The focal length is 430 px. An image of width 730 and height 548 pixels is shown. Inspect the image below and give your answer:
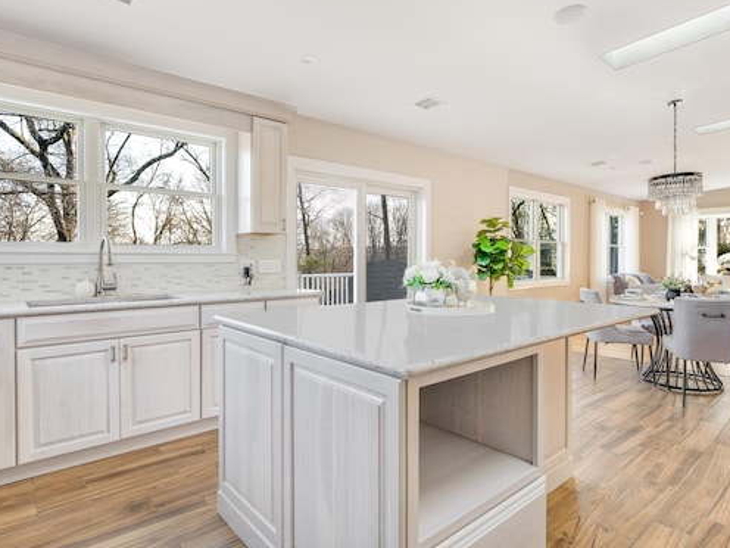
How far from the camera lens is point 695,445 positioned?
251 cm

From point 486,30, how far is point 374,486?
2.60m

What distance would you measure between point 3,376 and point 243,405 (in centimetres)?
147

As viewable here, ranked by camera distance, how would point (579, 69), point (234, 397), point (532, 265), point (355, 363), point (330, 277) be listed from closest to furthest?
point (355, 363)
point (234, 397)
point (579, 69)
point (330, 277)
point (532, 265)

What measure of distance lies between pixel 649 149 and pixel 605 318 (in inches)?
186

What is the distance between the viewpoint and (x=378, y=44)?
9.19ft

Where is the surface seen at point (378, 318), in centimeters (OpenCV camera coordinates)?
(6, 19, 180)

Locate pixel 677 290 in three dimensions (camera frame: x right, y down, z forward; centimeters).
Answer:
(301, 17, 393)

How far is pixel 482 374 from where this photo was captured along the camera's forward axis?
67.6 inches

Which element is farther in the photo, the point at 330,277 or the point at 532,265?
the point at 532,265

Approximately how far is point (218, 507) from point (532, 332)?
5.32ft

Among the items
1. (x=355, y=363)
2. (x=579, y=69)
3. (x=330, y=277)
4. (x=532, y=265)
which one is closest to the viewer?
(x=355, y=363)

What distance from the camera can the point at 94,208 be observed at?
10.2ft

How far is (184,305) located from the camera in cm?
287

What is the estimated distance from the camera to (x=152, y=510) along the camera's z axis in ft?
6.72

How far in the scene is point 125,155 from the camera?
331 centimetres

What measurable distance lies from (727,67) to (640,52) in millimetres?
740

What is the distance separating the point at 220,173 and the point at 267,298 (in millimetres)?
1232

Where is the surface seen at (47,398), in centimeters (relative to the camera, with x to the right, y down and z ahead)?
(-171, 68, 242)

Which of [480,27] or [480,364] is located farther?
[480,27]

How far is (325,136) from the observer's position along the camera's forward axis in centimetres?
424

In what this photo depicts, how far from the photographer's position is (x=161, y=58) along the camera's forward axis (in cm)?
297

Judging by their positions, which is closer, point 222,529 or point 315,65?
point 222,529
